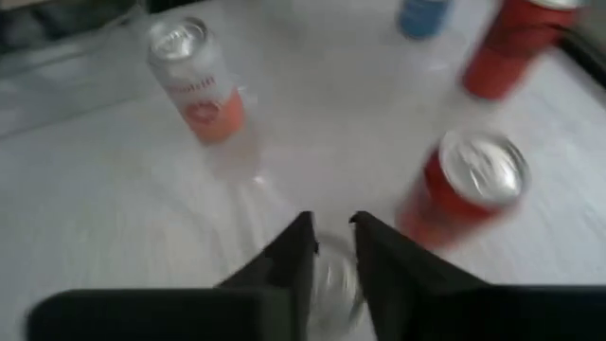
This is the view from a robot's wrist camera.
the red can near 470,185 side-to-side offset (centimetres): right by 9
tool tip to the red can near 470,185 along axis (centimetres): 8
